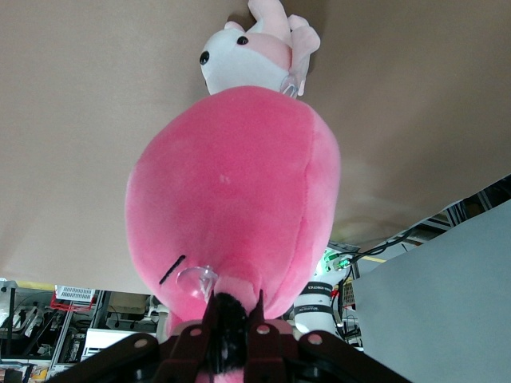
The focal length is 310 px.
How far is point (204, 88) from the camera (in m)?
0.494
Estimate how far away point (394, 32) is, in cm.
42.5
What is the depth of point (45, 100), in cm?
50.9
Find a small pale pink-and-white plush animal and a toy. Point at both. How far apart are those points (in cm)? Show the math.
Small pale pink-and-white plush animal: at (247, 55), depth ≈ 30.5 cm
Toy: at (231, 183), depth ≈ 16.3 cm
Offset across the image ≈ 13.1 cm
Depth offset = 30.5 - 16.3 = 14.2 cm
Straight-line distance = √(offset across the image² + depth offset²) = √(13.1² + 14.2²) = 19.3 cm
